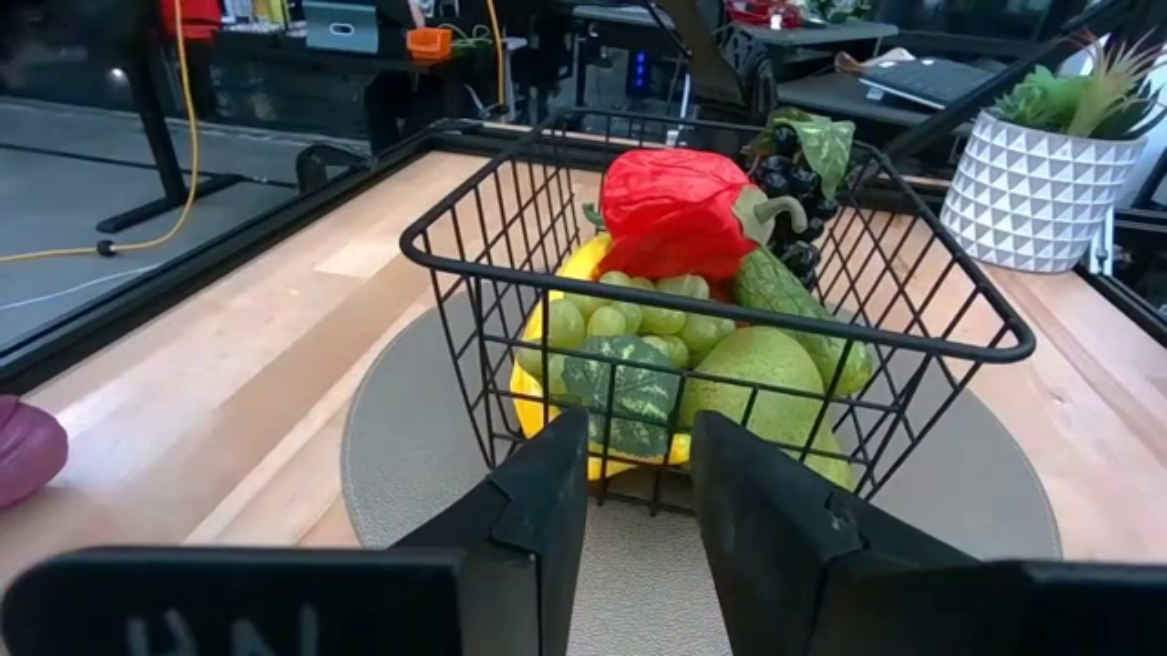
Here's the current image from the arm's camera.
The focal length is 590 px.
Is the red pepper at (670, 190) too wide for the fingers, given they open to 10 centimetres?
(a) Yes (b) No
-> b
which way should the cucumber move sideways to be horizontally centered in the image? choose one please.
(a) left (b) right
-> a
